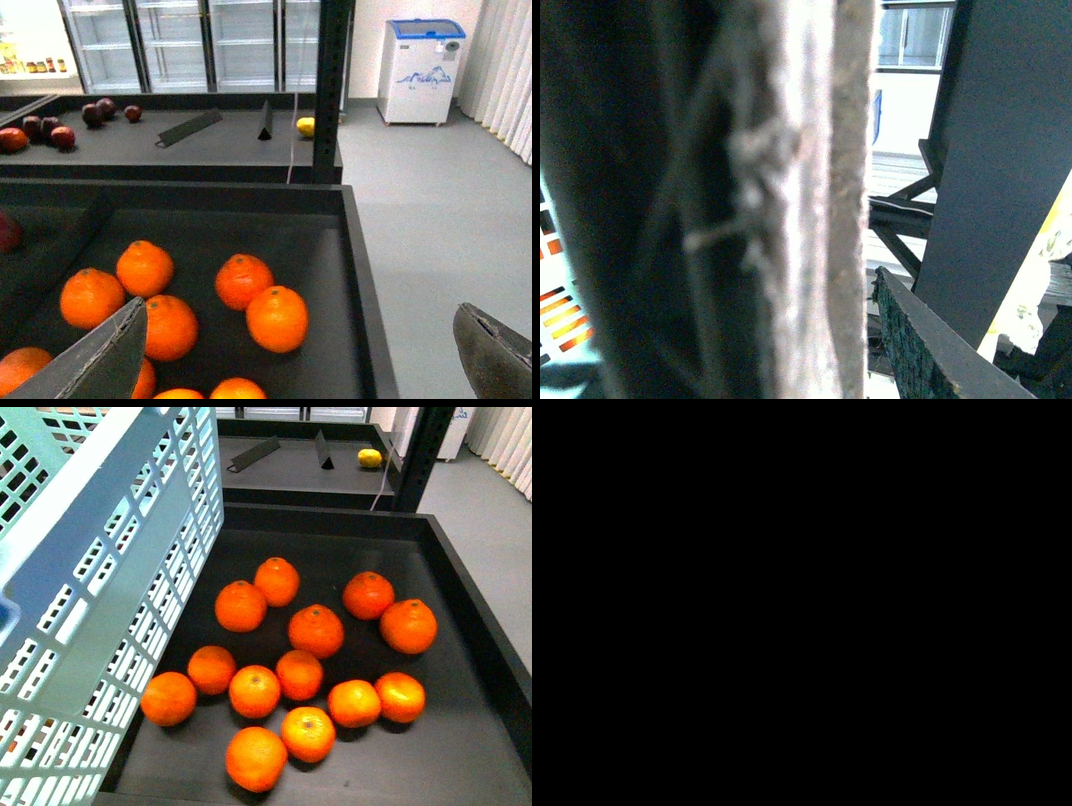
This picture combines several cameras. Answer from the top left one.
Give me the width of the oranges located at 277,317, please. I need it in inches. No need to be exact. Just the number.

4

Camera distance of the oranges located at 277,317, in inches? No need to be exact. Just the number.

21

